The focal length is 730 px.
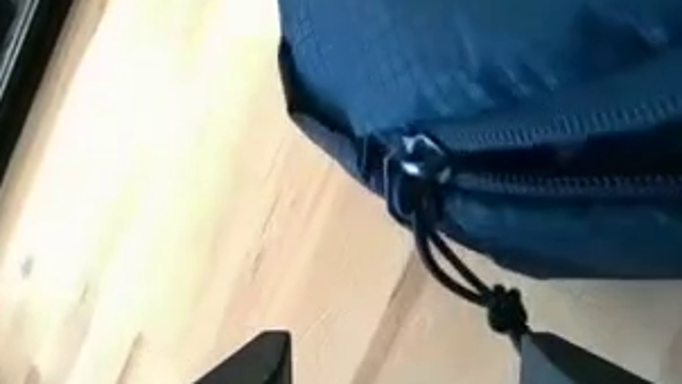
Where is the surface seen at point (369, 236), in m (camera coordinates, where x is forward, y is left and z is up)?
(0.260, -0.010, -0.016)

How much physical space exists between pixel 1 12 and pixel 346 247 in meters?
3.35

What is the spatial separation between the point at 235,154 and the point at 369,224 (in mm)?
92

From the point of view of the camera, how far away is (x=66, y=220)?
42.7 cm

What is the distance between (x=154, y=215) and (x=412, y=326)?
0.569 ft

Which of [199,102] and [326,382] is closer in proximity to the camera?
[326,382]

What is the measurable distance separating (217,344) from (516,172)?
193 mm

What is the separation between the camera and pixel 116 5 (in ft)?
1.50

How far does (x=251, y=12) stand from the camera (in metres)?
0.35

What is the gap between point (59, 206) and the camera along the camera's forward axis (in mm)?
439

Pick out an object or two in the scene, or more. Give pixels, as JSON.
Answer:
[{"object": "zipper pull cord", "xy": [452, 265]}]

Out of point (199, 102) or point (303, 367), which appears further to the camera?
point (199, 102)

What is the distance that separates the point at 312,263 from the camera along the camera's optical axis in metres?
0.28

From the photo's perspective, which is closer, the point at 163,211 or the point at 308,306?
the point at 308,306

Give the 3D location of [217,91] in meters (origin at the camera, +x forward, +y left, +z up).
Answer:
(0.352, 0.059, 0.047)

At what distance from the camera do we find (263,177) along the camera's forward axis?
1.020 ft

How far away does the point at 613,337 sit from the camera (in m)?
0.19

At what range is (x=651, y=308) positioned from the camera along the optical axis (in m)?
0.19
